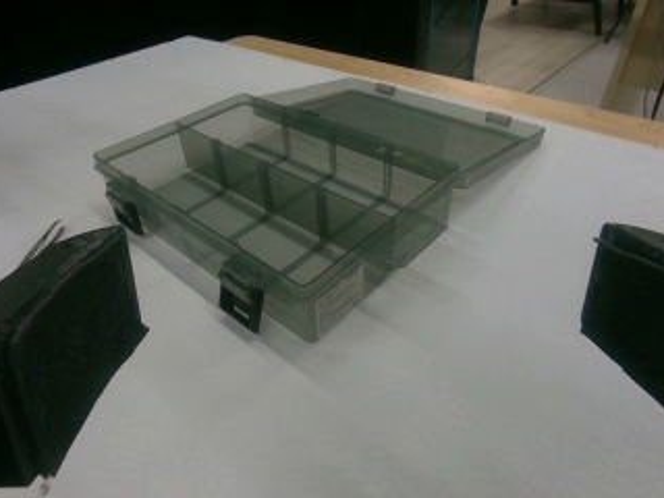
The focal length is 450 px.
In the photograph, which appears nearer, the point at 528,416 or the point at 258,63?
the point at 528,416

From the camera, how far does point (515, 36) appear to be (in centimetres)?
259.5

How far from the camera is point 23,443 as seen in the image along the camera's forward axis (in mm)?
57

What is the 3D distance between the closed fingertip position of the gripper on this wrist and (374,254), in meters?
0.11

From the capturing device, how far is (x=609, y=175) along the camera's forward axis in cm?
31.9

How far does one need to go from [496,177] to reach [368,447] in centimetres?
22.3

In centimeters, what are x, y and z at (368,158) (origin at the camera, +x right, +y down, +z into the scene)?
(2.4, -6.1, 30.5)

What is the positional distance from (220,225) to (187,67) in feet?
1.19

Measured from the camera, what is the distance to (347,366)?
0.678 feet

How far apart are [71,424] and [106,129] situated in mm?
423

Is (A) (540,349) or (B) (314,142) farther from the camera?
(B) (314,142)

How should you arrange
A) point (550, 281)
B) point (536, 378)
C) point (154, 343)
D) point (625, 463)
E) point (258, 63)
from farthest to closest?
point (258, 63) → point (550, 281) → point (154, 343) → point (536, 378) → point (625, 463)

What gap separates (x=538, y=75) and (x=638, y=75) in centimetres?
81.9

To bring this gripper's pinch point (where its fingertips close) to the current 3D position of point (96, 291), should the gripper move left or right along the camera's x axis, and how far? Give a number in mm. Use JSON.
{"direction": "left", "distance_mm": 46}

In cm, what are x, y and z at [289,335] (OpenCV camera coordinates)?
(-2.1, 4.2, 22.2)

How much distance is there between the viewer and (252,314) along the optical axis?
0.21 m

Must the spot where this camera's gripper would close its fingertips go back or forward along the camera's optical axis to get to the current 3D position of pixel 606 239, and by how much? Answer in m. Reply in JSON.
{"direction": "back", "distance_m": 0.035}

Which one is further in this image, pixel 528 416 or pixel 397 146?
pixel 397 146

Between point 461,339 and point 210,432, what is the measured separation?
0.395 feet

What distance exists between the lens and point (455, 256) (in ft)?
0.86

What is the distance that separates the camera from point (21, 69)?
72.6 cm

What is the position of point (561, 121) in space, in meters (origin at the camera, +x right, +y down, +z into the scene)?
(0.216, -0.120, 0.426)

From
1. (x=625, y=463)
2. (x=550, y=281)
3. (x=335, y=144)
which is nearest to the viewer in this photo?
(x=625, y=463)

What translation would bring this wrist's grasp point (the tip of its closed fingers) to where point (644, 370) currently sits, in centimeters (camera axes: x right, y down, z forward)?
(4.3, 1.3, -3.9)

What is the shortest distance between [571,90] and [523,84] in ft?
0.65

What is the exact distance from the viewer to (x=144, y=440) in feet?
0.59

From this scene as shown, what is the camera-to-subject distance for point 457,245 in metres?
0.27
